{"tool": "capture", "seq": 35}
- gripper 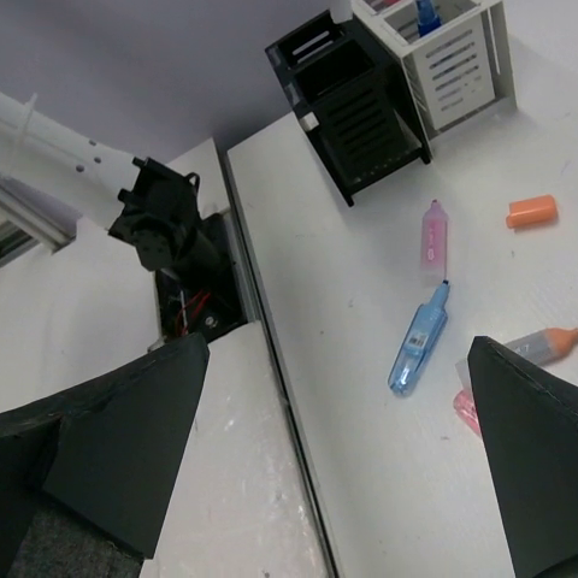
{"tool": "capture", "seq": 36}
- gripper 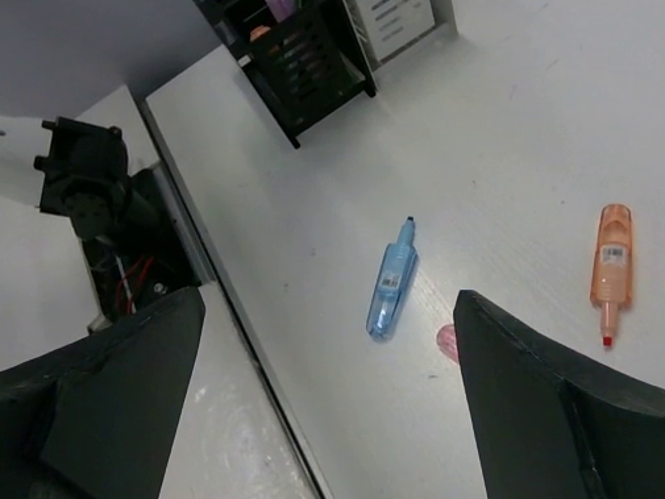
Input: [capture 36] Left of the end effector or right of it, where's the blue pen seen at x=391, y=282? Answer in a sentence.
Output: In the photo, the blue pen seen at x=391, y=282 is found to the right of the gripper.
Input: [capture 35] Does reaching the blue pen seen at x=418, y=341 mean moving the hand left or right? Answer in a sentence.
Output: The blue pen seen at x=418, y=341 lies to the gripper's right.
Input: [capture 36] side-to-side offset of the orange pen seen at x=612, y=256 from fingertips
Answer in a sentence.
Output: The arm's lateral step to align the jaws with the orange pen seen at x=612, y=256 is 0.201m right.
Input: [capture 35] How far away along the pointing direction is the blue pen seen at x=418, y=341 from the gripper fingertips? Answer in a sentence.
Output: The remaining forward travel before the fingers are even with the blue pen seen at x=418, y=341 is 0.143m.
